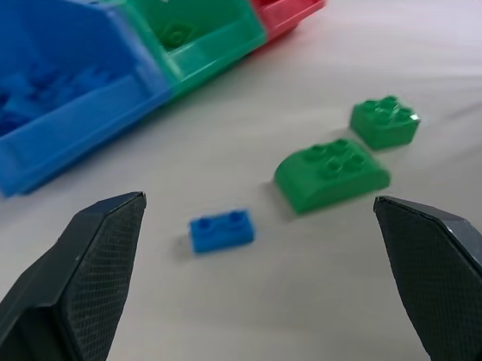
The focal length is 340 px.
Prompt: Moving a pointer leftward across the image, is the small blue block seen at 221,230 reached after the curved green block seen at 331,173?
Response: yes

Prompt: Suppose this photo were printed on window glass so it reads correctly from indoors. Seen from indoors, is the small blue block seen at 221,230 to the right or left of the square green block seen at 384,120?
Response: left

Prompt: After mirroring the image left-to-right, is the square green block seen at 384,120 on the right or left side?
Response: left

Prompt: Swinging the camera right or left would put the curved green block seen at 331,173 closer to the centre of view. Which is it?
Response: right

